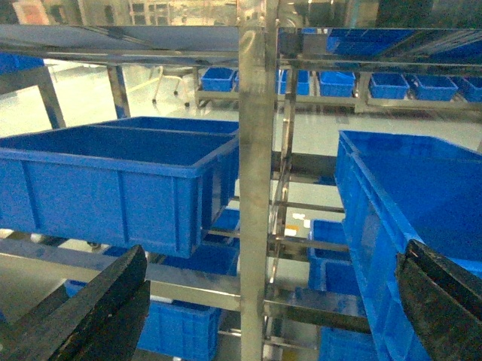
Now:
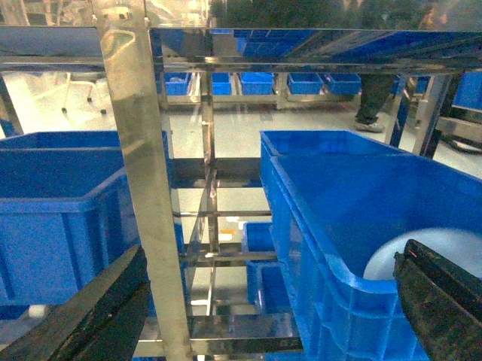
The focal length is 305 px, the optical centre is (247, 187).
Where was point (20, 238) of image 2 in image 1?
[139, 195]
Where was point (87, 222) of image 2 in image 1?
[190, 187]
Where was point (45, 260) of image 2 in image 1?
[154, 216]
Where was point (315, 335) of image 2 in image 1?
[384, 312]
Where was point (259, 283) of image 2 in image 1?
[322, 277]
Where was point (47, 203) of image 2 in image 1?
[164, 168]
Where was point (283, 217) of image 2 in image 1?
[359, 209]
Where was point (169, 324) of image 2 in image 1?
[249, 283]
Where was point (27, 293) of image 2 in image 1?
[137, 241]
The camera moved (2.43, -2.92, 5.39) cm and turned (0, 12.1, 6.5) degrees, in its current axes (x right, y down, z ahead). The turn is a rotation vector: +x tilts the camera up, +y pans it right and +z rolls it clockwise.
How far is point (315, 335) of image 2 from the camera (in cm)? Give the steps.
Match in image 1: (384, 312)
Lens distortion: small
Without the rotation = (384, 312) rotated by (0, -12.1, -6.5) degrees = (324, 291)
Disparity in y = 291 − 335 = -44 px
Pixels from centre = 291 − 187 = 104 px
Depth = (focal length × move down − pixels from centre × move ahead) ÷ disparity = (305 × (-2.92) − 104 × 5.39) ÷ (-44) = (-890.6 − 560.56) ÷ (-44) = -1451.16 ÷ (-44) = 33.0 cm
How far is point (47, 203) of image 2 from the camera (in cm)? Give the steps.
Match in image 1: (164, 168)
Lens distortion: small
Without the rotation = (164, 168) rotated by (0, -12.1, -6.5) degrees = (88, 181)
Disparity in x = 88 − 47 = 41 px
Pixels from centre = 88 − 247 = -159 px
Depth = (focal length × move right − pixels from centre × move ahead) ÷ disparity = (305 × 2.43 − (-159) × 5.39) ÷ 41 = (741.15 − (-857.01)) ÷ 41 = 1598.16 ÷ 41 = 39.0 cm
